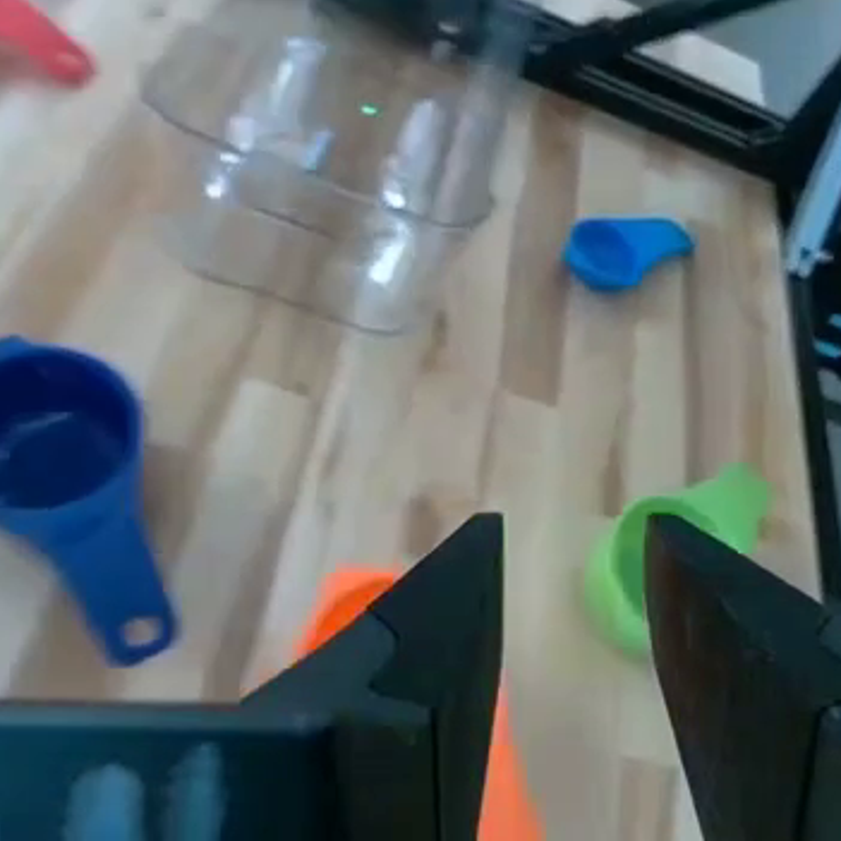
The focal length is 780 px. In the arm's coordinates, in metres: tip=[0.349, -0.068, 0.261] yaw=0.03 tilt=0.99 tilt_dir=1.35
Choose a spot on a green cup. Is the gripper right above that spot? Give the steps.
Green cup: pixel (724, 504)
Going straight down, the gripper lands at: (310, 811)
Offset right in the picture ≈ 0.195 m
Offset up in the picture ≈ 0.153 m
Picture right, in the arm's axes = (cos(yaw), sin(yaw)) = (cos(0.03), sin(0.03)) = (1.000, 0.030)
Picture up, in the arm's axes = (-sin(yaw), cos(yaw)) = (-0.030, 1.000)
Move = offset right · picture right + offset up · picture up = 0.195 · (1.000, 0.030) + 0.153 · (-0.030, 1.000) = (0.190, 0.159) m
Goal = tip + move = (0.349, -0.068) + (0.190, 0.159) = (0.539, 0.091) m
Distance to move = √(0.190² + 0.159²) = 0.248 m
Lined up (within 0.02 m)? 0.248 ≥ 0.02, so no
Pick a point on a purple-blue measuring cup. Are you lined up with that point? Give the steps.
Purple-blue measuring cup: pixel (37, 422)
Going straight down, the gripper lands at: (310, 811)
Offset right in the picture ≈ -0.147 m
Offset up in the picture ≈ 0.149 m
Picture right, in the arm's axes = (cos(yaw), sin(yaw)) = (cos(0.03), sin(0.03)) = (1.000, 0.030)
Picture up, in the arm's axes = (-sin(yaw), cos(yaw)) = (-0.030, 1.000)
Move = offset right · picture right + offset up · picture up = -0.147 · (1.000, 0.030) + 0.149 · (-0.030, 1.000) = (-0.151, 0.145) m
Goal = tip + move = (0.349, -0.068) + (-0.151, 0.145) = (0.198, 0.077) m
Distance to move = √((-0.151)² + 0.145²) = 0.209 m
Lined up (within 0.02 m)? 0.209 ≥ 0.02, so no
